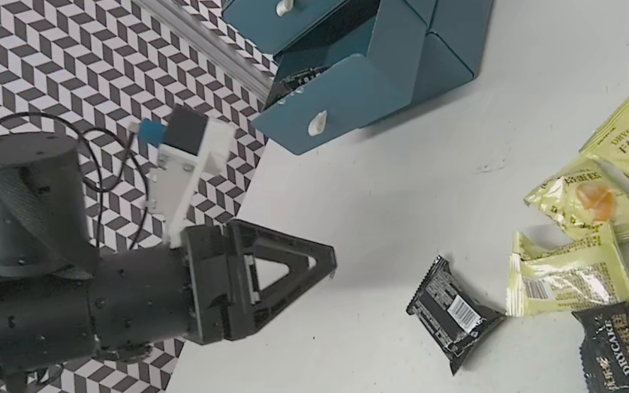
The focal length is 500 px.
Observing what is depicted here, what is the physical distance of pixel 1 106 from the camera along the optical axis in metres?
0.731

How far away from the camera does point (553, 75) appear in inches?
17.26

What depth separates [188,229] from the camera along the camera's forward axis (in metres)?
0.303

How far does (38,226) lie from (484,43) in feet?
1.481

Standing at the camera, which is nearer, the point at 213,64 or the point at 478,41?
the point at 478,41

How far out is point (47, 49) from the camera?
780 millimetres

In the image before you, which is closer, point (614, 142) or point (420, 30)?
point (614, 142)

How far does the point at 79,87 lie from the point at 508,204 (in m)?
0.700

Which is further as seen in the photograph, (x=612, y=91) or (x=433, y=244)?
(x=433, y=244)

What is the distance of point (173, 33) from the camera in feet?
3.035

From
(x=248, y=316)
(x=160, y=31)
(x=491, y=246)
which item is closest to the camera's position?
(x=248, y=316)

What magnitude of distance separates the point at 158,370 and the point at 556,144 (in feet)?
2.223

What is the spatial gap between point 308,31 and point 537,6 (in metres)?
0.221

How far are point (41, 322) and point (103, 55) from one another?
0.681m

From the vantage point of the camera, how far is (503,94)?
0.472 meters

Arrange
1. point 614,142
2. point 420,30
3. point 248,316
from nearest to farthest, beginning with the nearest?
point 248,316 < point 614,142 < point 420,30

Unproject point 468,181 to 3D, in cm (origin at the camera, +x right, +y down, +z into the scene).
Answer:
(13.1, -1.3, 44.9)

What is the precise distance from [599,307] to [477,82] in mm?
259

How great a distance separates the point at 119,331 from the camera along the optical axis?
0.932ft

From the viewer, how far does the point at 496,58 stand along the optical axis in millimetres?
506

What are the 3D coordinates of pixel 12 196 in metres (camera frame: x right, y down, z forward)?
(-0.153, 0.000, 0.241)

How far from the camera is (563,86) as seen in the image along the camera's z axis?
42.5 centimetres

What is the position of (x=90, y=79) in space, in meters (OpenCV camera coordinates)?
(-0.384, -0.187, 0.821)
